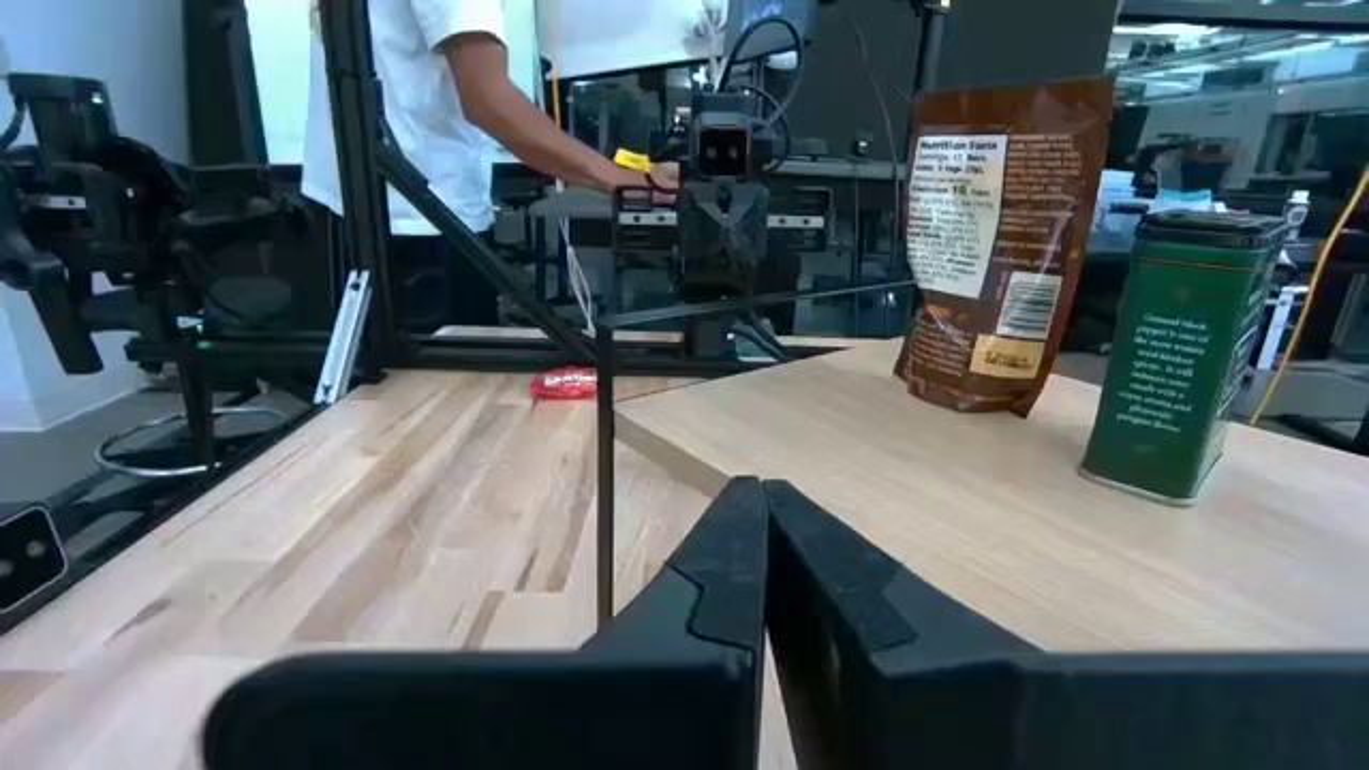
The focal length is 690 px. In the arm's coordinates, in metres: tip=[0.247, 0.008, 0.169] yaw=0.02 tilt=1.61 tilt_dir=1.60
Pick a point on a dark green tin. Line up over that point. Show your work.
Dark green tin: pixel (1179, 356)
Spot straight below the gripper: below the image
Error right in the image ≈ 0.148 m
Error up in the image ≈ 0.121 m
Image right, in the arm's axes = (cos(yaw), sin(yaw)) = (cos(0.02), sin(0.02)) = (1.000, 0.020)
Image up, in the arm's axes = (-sin(yaw), cos(yaw)) = (-0.020, 1.000)
Move = error right × image right + error up × image up = 0.148 × (1.000, 0.020) + 0.121 × (-0.020, 1.000) = (0.146, 0.124) m
New position = tip + move = (0.247, 0.008) + (0.146, 0.124) = (0.393, 0.132) m
Length of the move = √(0.146² + 0.124²) = 0.192 m
Lined up already (within 0.02 m)? 0.192 ≥ 0.02, so no
